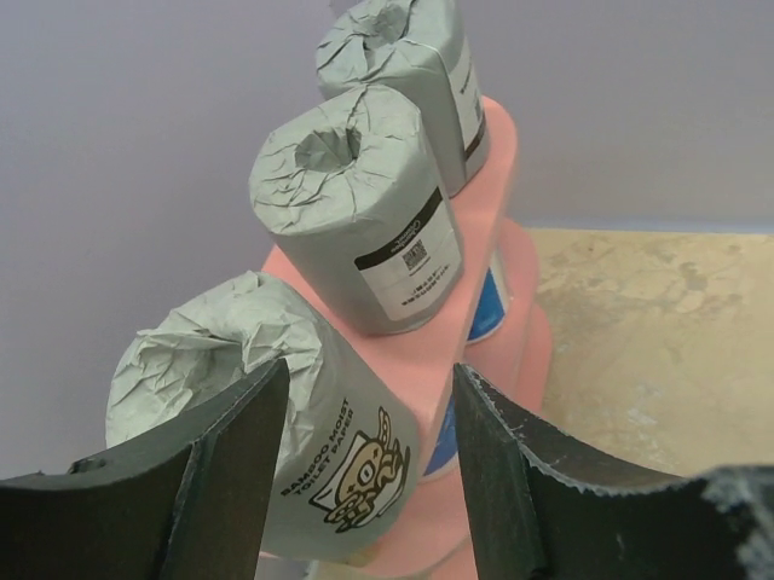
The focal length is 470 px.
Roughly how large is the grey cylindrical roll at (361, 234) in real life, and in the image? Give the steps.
True size ~ 14.0 cm
Edges: (319, 106), (393, 331)
Apparent size = sqrt((393 - 319)**2 + (331 - 106)**2) = 237 px
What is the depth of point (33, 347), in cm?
32.6
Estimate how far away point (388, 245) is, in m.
0.238
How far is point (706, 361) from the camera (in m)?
0.567
